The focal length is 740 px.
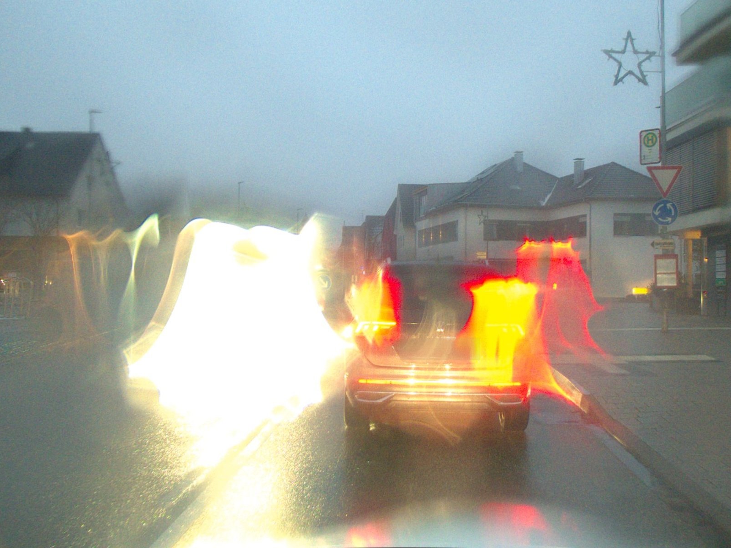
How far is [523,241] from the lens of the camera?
6378 cm

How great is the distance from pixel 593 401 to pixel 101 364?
723 centimetres

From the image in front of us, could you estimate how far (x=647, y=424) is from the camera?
7.26 meters

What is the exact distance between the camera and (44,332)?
622 inches

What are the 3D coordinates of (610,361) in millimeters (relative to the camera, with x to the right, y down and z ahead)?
(3828, 1305, 11353)

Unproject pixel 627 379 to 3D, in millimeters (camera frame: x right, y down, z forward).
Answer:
(3369, 1288, 9324)

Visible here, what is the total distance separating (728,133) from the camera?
74.3 ft

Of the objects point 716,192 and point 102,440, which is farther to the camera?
point 716,192

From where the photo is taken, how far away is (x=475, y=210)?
62938 millimetres

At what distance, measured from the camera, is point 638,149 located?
16789mm

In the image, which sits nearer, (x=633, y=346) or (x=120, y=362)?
(x=120, y=362)

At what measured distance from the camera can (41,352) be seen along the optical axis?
12.6 metres

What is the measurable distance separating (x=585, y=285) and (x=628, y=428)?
51.2m

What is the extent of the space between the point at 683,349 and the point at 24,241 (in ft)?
186

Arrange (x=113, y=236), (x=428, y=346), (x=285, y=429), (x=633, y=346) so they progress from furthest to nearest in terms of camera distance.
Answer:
(x=113, y=236)
(x=633, y=346)
(x=285, y=429)
(x=428, y=346)

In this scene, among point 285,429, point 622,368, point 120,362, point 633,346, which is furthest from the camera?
point 633,346

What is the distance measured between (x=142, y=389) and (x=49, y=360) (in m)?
3.05

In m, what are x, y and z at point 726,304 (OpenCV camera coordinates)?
(11.81, 0.96, 23.60)

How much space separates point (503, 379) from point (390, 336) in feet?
3.45

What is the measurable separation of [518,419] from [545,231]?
59.5 metres

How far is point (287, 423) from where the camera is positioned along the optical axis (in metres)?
7.45

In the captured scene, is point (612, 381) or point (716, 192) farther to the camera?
point (716, 192)

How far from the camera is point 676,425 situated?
7.15 metres
